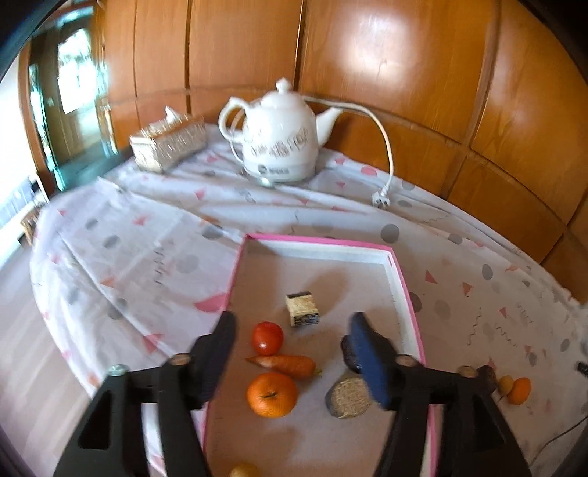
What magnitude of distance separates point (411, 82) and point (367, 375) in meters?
0.483

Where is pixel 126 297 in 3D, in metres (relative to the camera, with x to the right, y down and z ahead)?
(-0.204, 0.052, 0.220)

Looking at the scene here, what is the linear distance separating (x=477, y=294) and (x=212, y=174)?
0.550 meters

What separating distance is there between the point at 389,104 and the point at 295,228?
32.8cm

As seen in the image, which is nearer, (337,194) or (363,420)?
(363,420)

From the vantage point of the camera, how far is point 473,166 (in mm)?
333

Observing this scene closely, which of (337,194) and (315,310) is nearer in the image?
(315,310)

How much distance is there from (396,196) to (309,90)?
30.5 cm

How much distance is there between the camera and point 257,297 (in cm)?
24.1

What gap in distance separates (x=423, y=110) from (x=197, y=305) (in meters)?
0.507

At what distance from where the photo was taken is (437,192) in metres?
0.415

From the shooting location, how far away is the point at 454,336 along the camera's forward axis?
225 millimetres

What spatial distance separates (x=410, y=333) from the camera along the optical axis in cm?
20.1

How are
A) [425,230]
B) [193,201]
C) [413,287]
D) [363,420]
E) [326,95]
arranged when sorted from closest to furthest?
1. [363,420]
2. [413,287]
3. [425,230]
4. [193,201]
5. [326,95]

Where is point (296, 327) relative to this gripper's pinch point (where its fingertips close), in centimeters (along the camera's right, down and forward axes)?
(0.5, 3.8, 9.0)

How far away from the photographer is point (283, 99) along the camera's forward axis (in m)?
0.328

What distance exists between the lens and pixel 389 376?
2.64 inches

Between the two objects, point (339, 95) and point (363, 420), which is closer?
point (363, 420)

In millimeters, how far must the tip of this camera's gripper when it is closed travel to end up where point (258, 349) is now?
82

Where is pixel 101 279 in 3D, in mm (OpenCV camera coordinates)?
(-265, 34, 231)

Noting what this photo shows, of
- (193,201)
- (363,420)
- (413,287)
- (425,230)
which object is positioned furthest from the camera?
(193,201)

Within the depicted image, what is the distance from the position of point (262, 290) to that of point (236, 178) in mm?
270

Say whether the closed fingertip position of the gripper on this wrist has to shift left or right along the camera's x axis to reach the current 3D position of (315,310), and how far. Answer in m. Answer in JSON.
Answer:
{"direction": "right", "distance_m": 0.022}

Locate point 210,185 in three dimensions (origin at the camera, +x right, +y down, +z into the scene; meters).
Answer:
(-0.152, -0.131, 0.387)

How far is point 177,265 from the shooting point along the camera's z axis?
0.871 ft

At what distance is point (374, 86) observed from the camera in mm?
336

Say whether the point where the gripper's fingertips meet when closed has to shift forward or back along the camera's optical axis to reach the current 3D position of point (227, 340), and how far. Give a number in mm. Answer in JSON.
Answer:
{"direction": "back", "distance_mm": 40}
